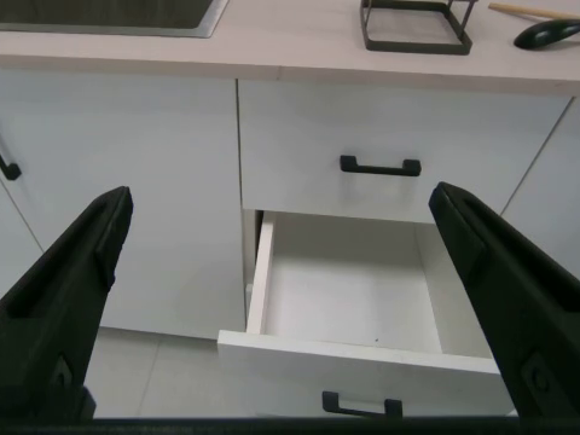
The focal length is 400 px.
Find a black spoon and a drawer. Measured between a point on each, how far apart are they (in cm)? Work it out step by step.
Black spoon: at (549, 32), depth ~ 45.5 cm
Drawer: at (473, 133), depth ~ 48.5 cm
Offset across the image ~ 13.3 cm
Depth offset = 48.5 - 45.5 = 3.0 cm
Total distance = sqrt(offset across the image**2 + depth offset**2) = sqrt(13.3**2 + 3.0**2) = 13.6 cm
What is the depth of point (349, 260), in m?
0.77
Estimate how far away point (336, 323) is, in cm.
67.9
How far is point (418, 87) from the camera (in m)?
0.43
